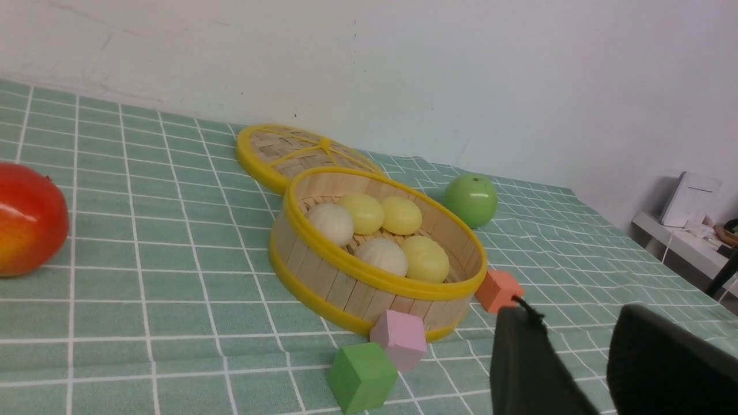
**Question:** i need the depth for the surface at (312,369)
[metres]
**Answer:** 0.393 metres.

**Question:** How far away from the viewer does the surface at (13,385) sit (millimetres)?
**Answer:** 289 millimetres.

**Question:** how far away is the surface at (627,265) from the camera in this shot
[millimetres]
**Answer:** 918 millimetres.

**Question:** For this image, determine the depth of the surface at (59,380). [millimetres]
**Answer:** 304 millimetres.

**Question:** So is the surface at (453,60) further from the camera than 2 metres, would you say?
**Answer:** No.

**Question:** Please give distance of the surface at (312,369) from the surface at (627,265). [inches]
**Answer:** 28.4 inches.

